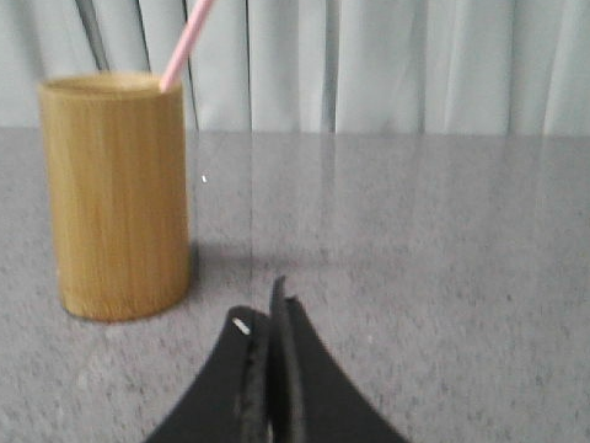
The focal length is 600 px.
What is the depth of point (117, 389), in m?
0.295
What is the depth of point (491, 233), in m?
0.468
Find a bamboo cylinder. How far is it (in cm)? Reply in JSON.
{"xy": [113, 131], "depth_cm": 31.7}
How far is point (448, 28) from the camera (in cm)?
70.6
